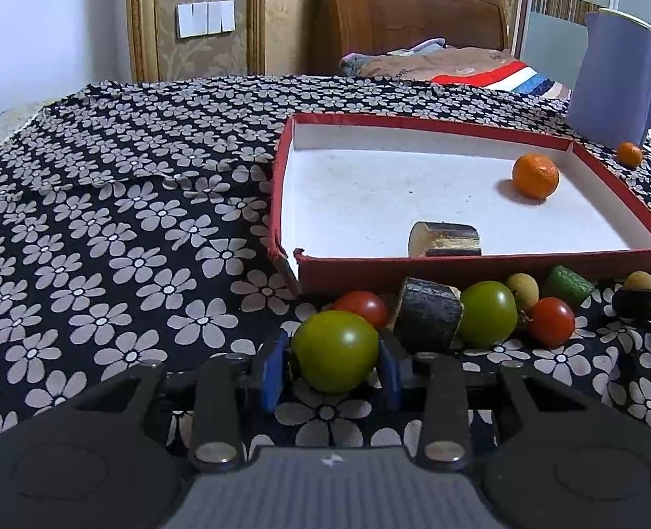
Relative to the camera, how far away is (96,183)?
0.295 m

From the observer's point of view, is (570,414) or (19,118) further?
(19,118)

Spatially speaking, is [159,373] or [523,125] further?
[523,125]

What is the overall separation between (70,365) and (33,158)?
34.2 centimetres

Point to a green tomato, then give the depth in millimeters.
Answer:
[335, 349], 134 millimeters

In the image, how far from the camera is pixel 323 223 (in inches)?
10.53

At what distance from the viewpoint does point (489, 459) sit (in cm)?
5.6

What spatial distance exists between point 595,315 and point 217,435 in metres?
0.251

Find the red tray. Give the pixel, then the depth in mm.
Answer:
[487,265], 203 mm

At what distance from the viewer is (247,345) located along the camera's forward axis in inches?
7.25

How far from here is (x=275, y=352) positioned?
0.121 meters

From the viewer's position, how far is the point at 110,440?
0.059 meters

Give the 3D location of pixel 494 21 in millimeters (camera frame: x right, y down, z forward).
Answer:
(1090, -1555, 1982)

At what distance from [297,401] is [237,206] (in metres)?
0.167

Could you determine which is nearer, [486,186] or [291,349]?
[291,349]

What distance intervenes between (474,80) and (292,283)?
4.433ft

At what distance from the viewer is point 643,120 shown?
1.495 ft

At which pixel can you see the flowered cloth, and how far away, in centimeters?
[101,210], 27.5 centimeters

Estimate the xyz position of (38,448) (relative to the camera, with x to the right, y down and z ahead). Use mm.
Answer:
(-54, 35, 52)

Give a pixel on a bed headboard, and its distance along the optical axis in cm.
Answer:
[403,17], 131.9 cm

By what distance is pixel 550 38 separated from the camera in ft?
8.594
